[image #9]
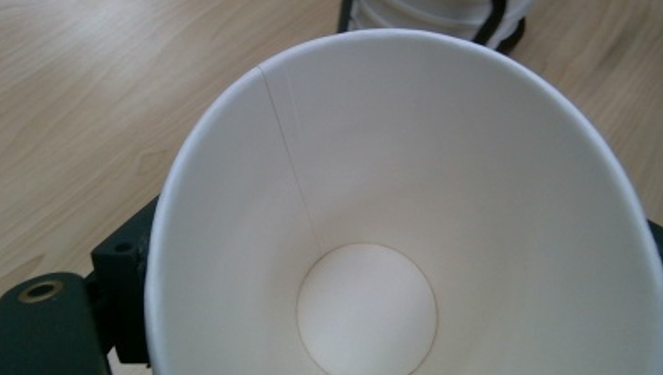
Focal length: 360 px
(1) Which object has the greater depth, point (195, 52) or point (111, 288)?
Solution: point (195, 52)
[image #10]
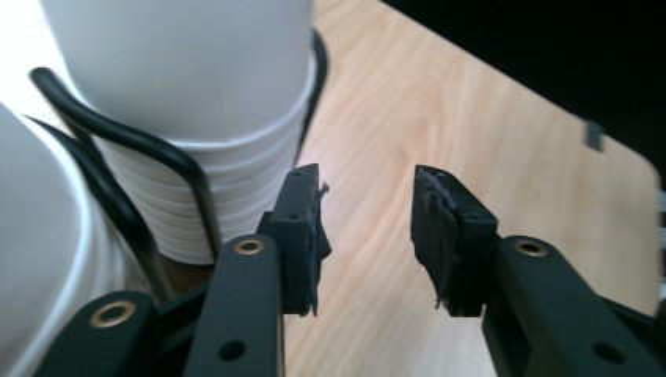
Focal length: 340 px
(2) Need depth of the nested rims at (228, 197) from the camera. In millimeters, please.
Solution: 141 mm
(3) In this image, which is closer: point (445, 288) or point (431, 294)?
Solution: point (445, 288)
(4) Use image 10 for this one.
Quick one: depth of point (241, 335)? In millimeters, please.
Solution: 52 mm
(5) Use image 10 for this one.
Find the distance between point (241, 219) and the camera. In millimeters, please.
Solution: 164 mm
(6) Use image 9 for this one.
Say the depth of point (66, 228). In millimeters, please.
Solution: 200 mm
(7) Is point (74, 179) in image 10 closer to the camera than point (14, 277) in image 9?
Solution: yes
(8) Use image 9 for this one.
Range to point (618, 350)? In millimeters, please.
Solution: 60 mm
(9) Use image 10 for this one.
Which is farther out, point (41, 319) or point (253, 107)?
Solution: point (253, 107)
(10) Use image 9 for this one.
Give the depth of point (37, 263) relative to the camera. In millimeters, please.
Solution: 191 mm
